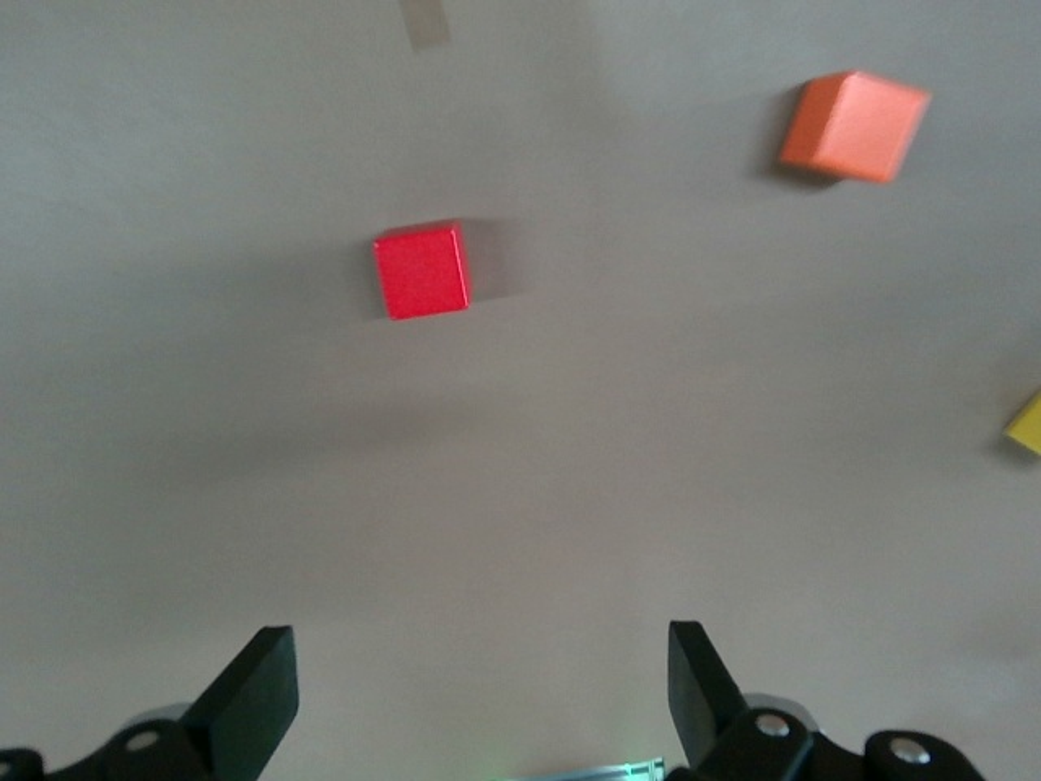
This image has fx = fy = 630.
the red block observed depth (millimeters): 370
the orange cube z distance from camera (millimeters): 350
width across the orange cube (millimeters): 69
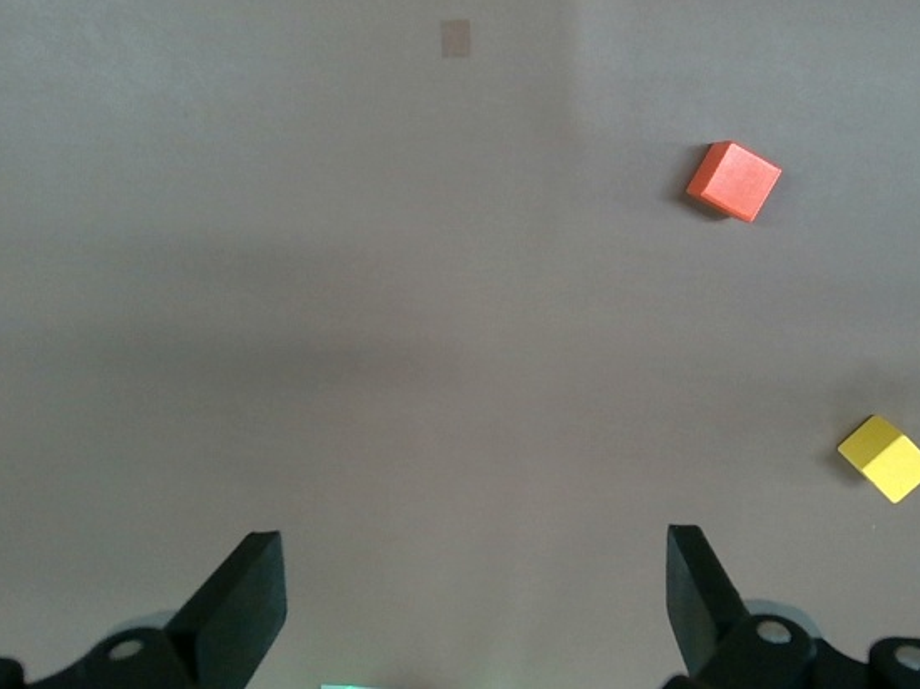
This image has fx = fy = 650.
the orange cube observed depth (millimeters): 515
